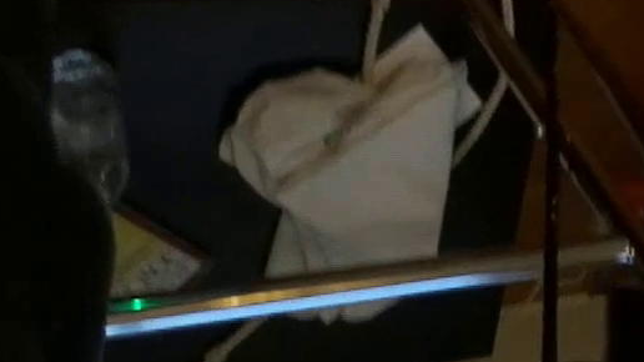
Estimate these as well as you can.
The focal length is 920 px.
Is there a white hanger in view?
No

How far away does the spot at (13, 8) sit from the point where this was shot (inches)? Digits only.
21.0

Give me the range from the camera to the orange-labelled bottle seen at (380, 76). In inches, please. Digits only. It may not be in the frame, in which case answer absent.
absent

